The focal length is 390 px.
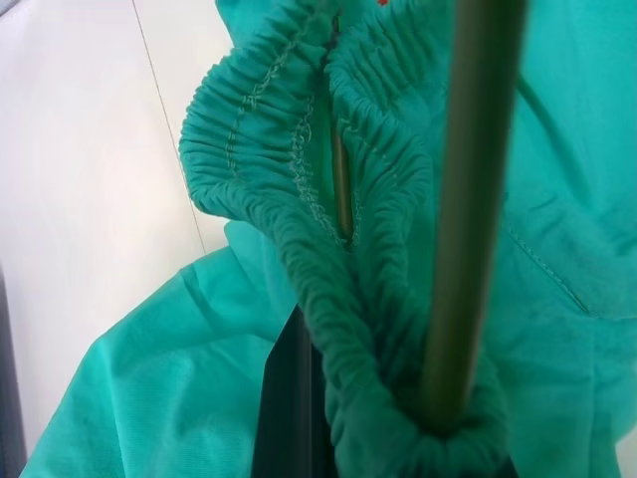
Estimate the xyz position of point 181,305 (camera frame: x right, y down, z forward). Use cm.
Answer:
(-4.7, 2.2, 13.7)

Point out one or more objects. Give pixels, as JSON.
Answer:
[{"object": "wire hanger", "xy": [463, 209]}]

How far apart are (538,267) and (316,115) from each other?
0.081 m

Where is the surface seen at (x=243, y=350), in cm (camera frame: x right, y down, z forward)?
(-2.3, 3.4, 12.2)

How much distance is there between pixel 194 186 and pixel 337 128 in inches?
1.45

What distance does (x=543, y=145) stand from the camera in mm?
123

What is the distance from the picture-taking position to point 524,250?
120 mm

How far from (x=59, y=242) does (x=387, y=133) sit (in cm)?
25.8

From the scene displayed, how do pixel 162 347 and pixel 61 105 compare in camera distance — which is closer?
pixel 162 347

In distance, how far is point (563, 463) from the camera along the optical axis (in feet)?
0.348

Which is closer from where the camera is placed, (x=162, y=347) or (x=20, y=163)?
(x=162, y=347)

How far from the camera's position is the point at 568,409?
109 mm

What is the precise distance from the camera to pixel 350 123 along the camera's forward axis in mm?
94

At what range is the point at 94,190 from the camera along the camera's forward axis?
24.5cm

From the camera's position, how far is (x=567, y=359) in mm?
111

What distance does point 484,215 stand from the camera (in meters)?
0.061

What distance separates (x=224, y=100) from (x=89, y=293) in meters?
0.202

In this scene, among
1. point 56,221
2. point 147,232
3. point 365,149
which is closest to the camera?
point 365,149
